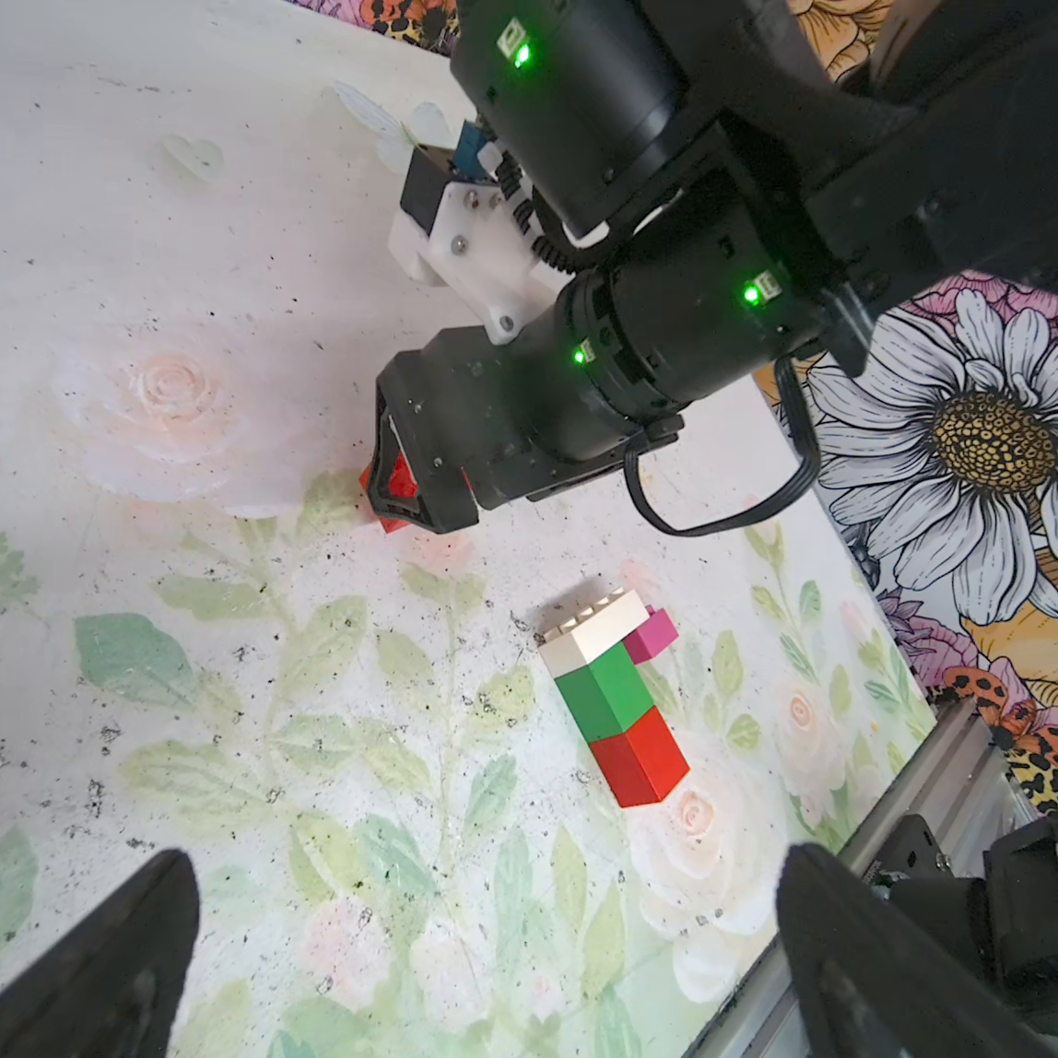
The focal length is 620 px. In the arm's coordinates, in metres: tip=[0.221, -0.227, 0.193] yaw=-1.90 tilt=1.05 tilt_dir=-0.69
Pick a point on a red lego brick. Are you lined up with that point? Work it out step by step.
Red lego brick: pixel (641, 762)
Going straight down, the gripper lands at: (239, 886)
Error right in the picture ~ 0.191 m
Error up in the picture ~ 0.054 m
Picture right, in the arm's axes = (cos(yaw), sin(yaw)) = (cos(-1.90), sin(-1.90)) = (-0.323, -0.946)
Picture up, in the arm's axes = (-sin(yaw), cos(yaw)) = (0.946, -0.323)
Move = error right * picture right + error up * picture up = 0.191 * (-0.323, -0.946) + 0.054 * (0.946, -0.323) = (-0.011, -0.198) m
Goal = tip + move = (0.221, -0.227) + (-0.011, -0.198) = (0.210, -0.425) m
Distance to move = sqrt((-0.011)**2 + (-0.198)**2) = 0.198 m
Lined up (within 0.02 m)? 0.198 >= 0.02, so no
